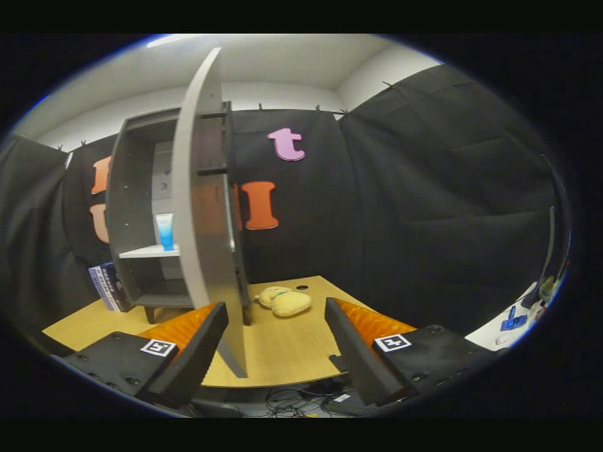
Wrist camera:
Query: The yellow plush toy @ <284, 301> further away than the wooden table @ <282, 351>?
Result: yes
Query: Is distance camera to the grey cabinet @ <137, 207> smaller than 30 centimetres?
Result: no
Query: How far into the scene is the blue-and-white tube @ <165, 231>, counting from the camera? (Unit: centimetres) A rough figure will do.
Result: 50 centimetres
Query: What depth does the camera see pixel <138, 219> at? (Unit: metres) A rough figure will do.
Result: 0.59 metres
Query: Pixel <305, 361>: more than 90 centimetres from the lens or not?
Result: no
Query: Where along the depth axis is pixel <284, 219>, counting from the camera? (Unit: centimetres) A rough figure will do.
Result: 119 centimetres
